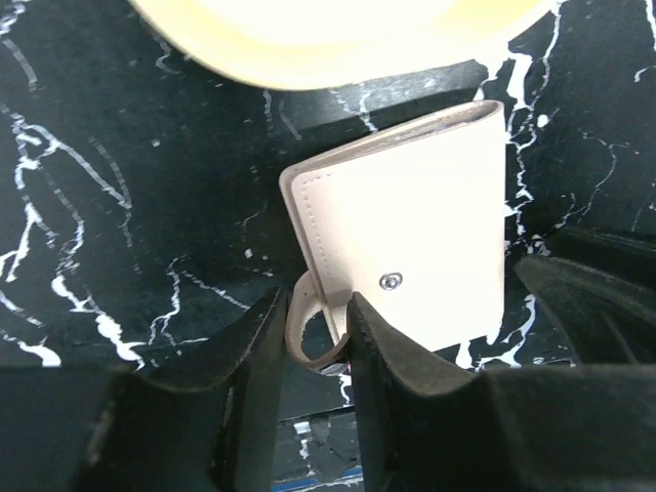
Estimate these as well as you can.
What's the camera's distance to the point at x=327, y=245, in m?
0.138 m
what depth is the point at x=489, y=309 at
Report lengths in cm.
17.0 cm
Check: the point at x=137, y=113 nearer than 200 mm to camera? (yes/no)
yes
